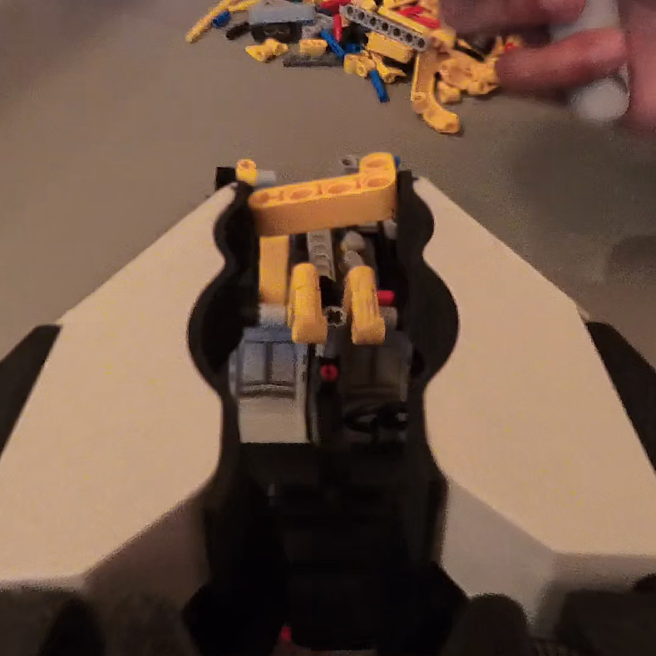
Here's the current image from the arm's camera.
> the yellow angled beam near (326,195) further from lens than the spot at pixel (574,18)
[1] Yes [2] No
[2]
> I'd like the distance from the camera to the spot at pixel (530,32).
[1] 13.4 cm [2] 40.2 cm [3] 69.7 cm [4] 23.2 cm
[4]
> Please compute the straight-line distance between the yellow angled beam near (326,195) and the spot at pixel (574,18).
[1] 26.9 cm [2] 3.5 cm [3] 13.7 cm [4] 6.9 cm
[3]
